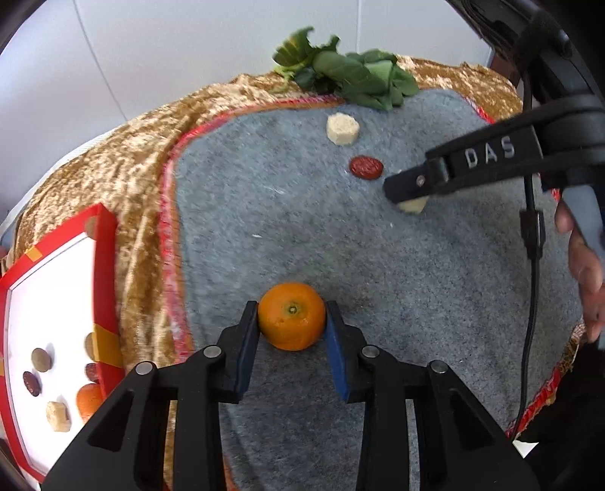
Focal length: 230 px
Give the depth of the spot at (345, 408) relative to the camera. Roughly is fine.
The depth is 10 cm.
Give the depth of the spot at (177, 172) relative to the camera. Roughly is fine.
The depth is 17 cm.
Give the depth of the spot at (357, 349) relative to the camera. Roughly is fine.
The depth is 8 cm.
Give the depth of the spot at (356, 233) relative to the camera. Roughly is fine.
The depth is 16 cm.
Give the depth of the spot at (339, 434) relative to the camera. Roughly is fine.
The depth is 9 cm.
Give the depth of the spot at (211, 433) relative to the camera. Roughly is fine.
The depth is 4 cm.
